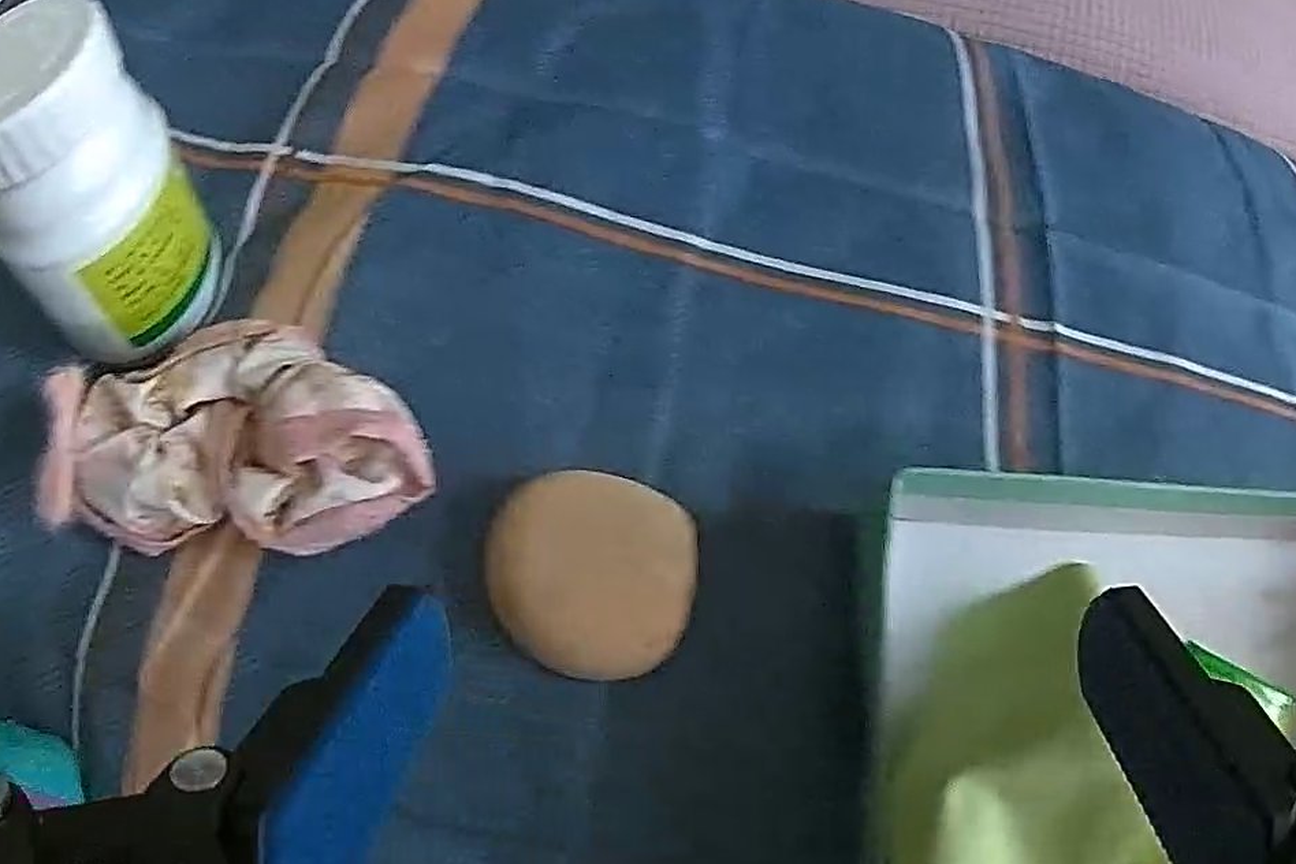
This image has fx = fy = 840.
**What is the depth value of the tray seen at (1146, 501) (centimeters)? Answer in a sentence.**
The tray seen at (1146, 501) has a depth from the camera of 21.2 cm.

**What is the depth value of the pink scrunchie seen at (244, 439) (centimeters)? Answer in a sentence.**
The pink scrunchie seen at (244, 439) has a depth from the camera of 17.0 cm.

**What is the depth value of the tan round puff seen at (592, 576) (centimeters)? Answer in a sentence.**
The tan round puff seen at (592, 576) has a depth from the camera of 18.4 cm.

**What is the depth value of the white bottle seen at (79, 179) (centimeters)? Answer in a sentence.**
The white bottle seen at (79, 179) has a depth from the camera of 14.3 cm.

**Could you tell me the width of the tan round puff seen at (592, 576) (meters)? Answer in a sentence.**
To fit around the tan round puff seen at (592, 576), the fingers should spread 0.050 m.

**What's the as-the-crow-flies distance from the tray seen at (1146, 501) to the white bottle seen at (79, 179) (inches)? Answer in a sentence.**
The white bottle seen at (79, 179) lies at a distance from the tray seen at (1146, 501) of about 11.1 in.

